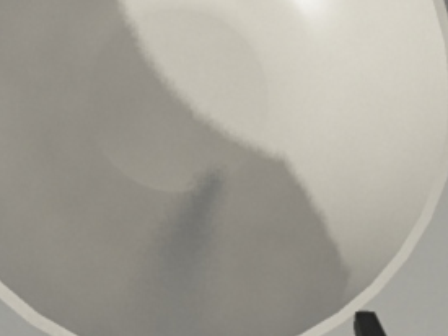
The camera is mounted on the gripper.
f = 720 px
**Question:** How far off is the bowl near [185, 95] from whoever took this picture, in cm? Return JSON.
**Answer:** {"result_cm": 21}

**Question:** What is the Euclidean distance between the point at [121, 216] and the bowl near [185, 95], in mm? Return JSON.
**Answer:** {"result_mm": 41}

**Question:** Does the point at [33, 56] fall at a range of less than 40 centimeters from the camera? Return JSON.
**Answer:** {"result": true}

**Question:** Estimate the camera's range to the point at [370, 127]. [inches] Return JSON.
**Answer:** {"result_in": 8}

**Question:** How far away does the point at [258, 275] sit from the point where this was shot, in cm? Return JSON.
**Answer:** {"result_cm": 21}

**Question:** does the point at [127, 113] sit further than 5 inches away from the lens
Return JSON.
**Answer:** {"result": true}

